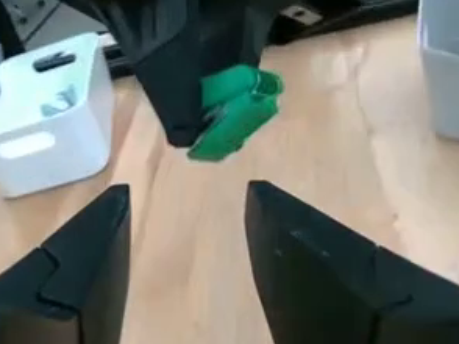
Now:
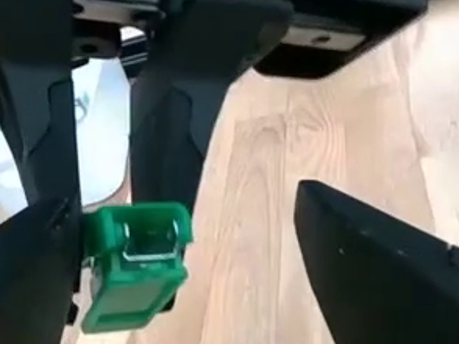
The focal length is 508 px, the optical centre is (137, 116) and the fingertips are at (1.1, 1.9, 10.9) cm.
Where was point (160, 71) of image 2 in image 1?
[231, 8]
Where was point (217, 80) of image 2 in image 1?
[267, 17]
